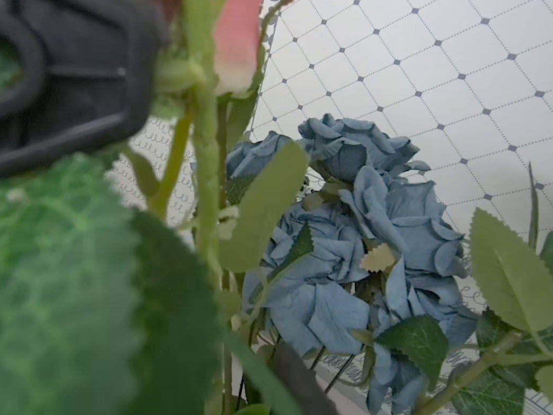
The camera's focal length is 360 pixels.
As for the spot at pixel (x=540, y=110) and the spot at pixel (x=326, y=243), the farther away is the spot at pixel (x=540, y=110).
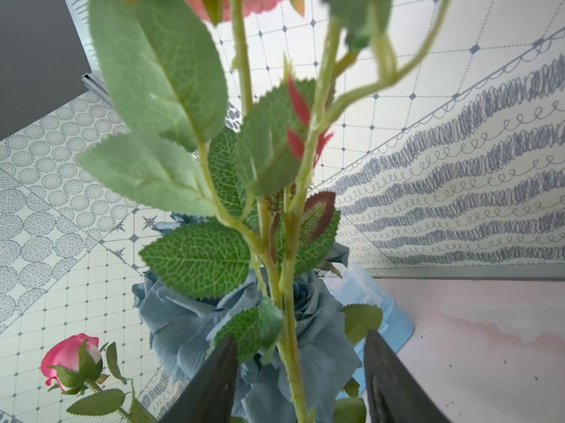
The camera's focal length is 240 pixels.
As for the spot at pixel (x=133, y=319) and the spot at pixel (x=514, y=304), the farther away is the spot at pixel (x=133, y=319).
